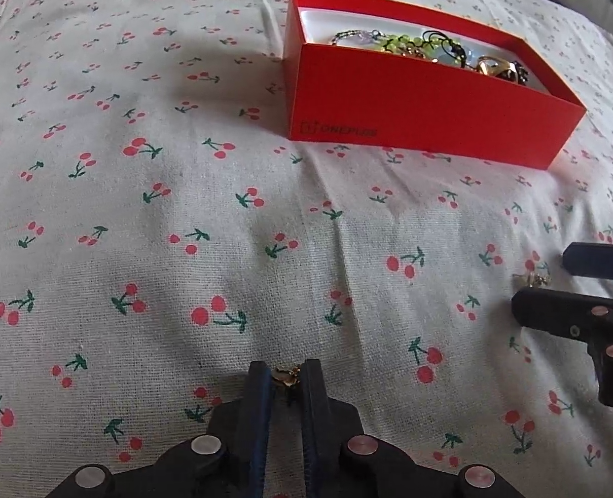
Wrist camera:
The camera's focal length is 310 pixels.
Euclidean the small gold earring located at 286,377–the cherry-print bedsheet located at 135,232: 79 millimetres
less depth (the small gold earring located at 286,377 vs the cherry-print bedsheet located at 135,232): the small gold earring
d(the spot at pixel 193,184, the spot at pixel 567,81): 435 millimetres
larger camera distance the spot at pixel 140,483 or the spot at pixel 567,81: the spot at pixel 567,81
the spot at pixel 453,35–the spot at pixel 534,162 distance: 105 millimetres
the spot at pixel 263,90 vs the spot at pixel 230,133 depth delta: 32 millimetres
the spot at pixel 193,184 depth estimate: 151 millimetres
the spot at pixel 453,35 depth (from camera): 220 millimetres
